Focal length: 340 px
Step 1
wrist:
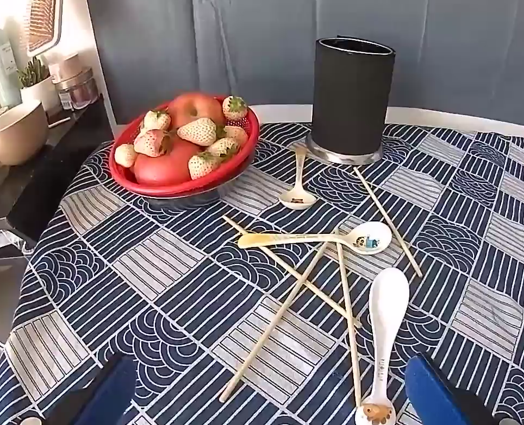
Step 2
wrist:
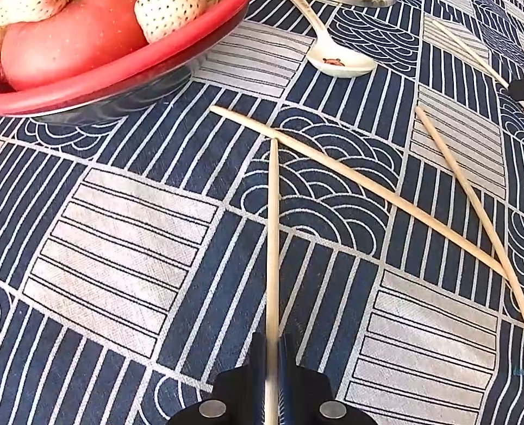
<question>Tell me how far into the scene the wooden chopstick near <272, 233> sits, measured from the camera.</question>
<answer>0.142 m</answer>
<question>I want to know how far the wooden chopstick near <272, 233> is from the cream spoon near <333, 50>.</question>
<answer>0.142 m</answer>
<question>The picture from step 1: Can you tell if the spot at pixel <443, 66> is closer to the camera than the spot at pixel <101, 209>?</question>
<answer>no</answer>
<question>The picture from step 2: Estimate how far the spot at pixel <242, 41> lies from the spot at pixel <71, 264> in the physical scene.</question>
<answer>0.176 m</answer>
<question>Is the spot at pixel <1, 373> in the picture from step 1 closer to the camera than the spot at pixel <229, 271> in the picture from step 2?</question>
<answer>no</answer>
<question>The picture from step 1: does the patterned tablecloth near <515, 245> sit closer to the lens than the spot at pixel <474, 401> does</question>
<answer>no</answer>
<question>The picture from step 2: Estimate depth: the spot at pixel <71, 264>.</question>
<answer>0.132 m</answer>
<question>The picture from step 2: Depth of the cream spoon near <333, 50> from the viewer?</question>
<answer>0.204 m</answer>
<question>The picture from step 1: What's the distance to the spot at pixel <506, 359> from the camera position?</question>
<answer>0.224 m</answer>
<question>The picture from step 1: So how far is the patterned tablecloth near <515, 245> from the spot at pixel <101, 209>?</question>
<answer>0.531 m</answer>
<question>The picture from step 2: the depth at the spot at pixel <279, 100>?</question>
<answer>0.183 m</answer>
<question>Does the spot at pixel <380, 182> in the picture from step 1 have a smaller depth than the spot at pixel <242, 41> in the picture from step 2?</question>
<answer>no</answer>
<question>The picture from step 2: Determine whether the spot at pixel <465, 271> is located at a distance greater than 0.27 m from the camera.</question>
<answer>no</answer>
